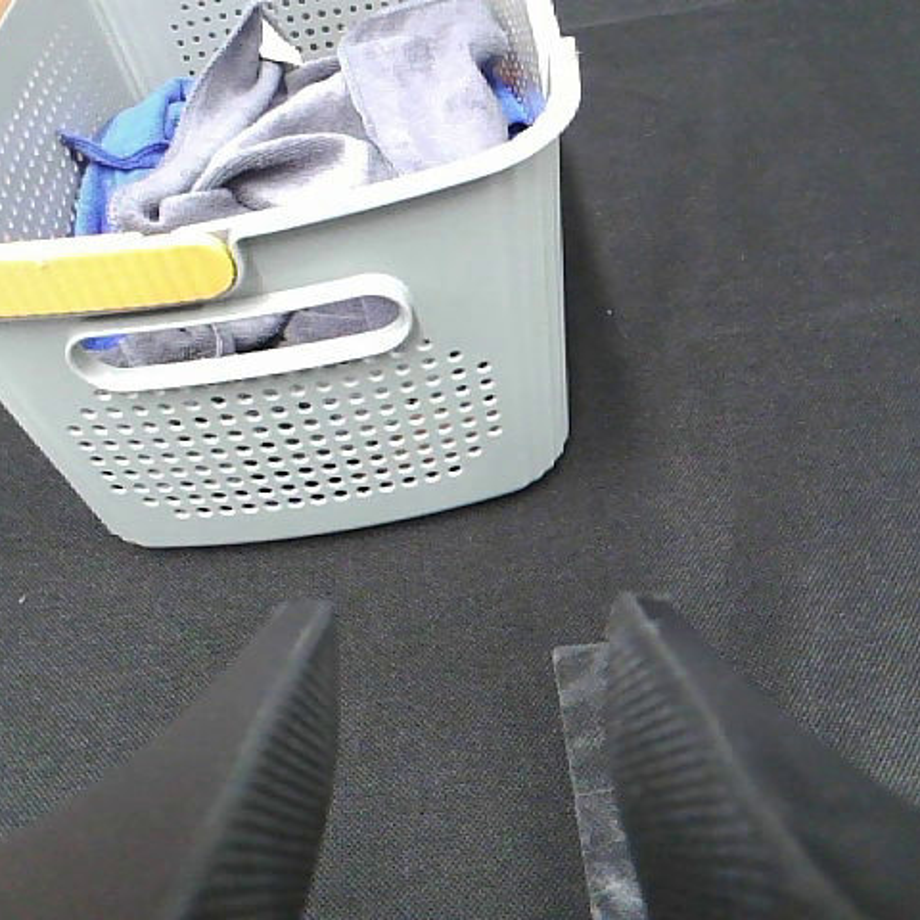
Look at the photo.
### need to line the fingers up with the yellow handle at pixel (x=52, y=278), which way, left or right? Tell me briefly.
Easy: left.

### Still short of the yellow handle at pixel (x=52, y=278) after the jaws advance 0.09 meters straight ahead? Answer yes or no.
yes

